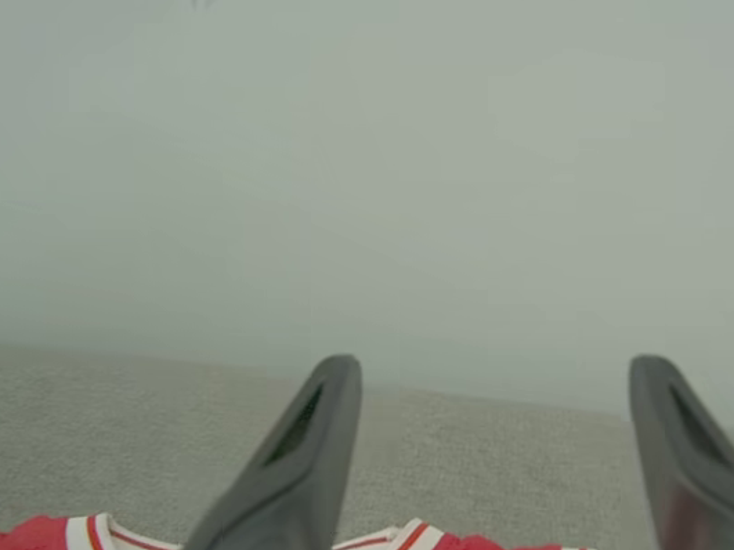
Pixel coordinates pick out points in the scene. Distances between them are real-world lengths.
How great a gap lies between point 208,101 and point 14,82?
18.4 cm

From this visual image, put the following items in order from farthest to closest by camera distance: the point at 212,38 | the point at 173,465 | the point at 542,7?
1. the point at 212,38
2. the point at 542,7
3. the point at 173,465

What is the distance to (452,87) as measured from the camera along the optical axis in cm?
55.9

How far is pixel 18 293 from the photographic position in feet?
2.439

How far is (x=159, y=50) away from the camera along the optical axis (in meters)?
0.623

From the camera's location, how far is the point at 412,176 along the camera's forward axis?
58.9cm

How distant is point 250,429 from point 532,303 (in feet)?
0.937

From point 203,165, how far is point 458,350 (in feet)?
0.920

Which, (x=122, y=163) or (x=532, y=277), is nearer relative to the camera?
(x=532, y=277)

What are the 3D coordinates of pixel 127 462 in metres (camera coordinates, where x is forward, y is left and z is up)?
(0.381, 0.127, -0.101)

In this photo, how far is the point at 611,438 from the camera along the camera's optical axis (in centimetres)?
40.6

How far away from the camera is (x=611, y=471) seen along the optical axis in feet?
1.187

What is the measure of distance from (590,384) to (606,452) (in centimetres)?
21.8

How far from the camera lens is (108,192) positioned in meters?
0.677

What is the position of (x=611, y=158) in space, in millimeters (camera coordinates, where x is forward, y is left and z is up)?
(537, -199, 97)

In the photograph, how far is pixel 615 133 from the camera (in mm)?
531

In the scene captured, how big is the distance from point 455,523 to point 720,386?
1.198ft

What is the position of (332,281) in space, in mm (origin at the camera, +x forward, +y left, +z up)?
(639, 30, -6)

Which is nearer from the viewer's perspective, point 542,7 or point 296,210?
point 542,7

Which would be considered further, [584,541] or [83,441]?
[83,441]

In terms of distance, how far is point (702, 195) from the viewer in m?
0.524

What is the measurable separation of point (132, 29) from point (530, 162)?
353 mm

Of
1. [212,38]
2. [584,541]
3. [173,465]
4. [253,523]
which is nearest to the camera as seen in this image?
[253,523]
